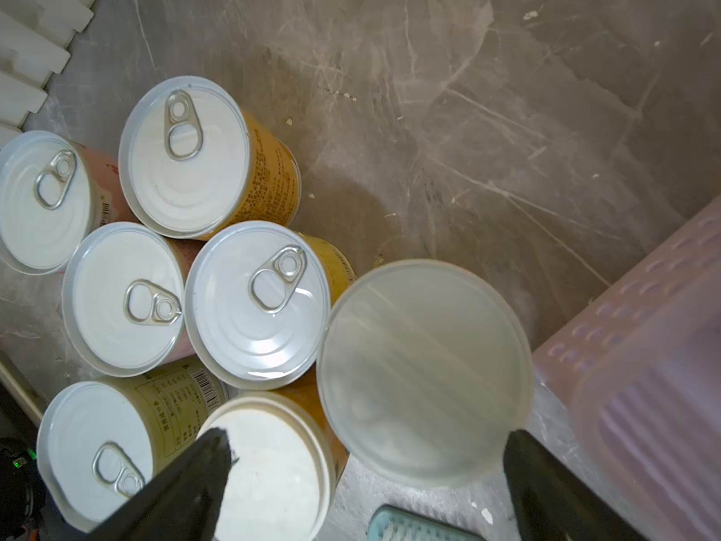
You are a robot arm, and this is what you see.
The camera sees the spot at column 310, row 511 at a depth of 4.9 in.
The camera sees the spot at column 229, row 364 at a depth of 5.8 in.
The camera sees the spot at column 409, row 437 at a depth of 4.1 in.
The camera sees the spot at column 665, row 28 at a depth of 6.6 in.
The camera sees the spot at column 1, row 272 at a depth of 10.0 in.
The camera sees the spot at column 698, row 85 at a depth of 6.5 in.
